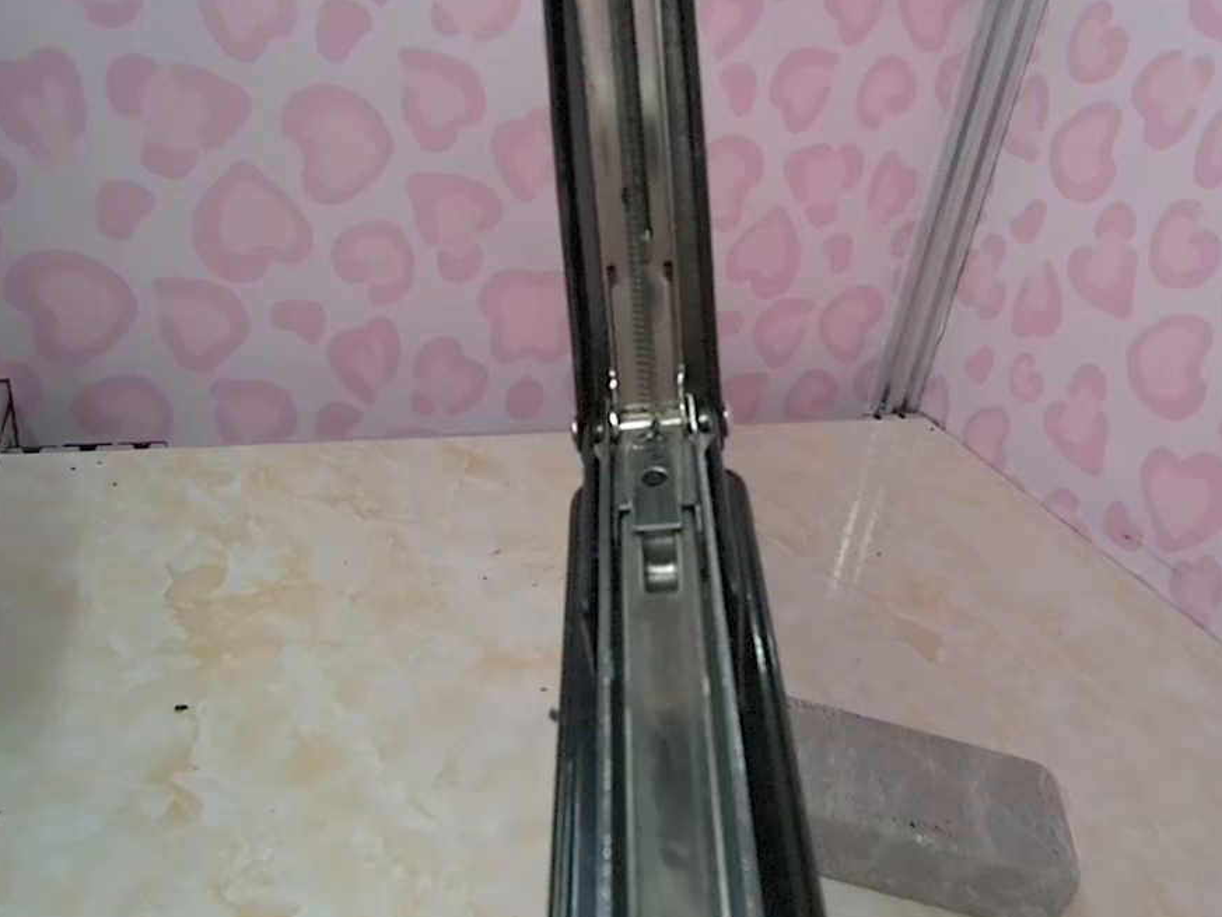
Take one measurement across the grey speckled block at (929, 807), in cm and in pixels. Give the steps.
Physical span ≈ 6.7 cm
Endpoints: (906, 897), (947, 740)
Span in pixels = √((947 - 906)² + (897 - 740)²) = 162 px
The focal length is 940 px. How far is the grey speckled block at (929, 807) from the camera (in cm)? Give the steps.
Distance from the camera = focal length · physical span / span in pixels = 940 · 6.7 / 162 = 38.9 cm
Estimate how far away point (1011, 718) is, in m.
0.52
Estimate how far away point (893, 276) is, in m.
0.89
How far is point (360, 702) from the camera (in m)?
0.44
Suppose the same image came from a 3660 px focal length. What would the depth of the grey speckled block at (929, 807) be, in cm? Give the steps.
Distance from the camera = focal length · physical span / span in pixels = 3660 · 6.7 / 162 = 151.4 cm
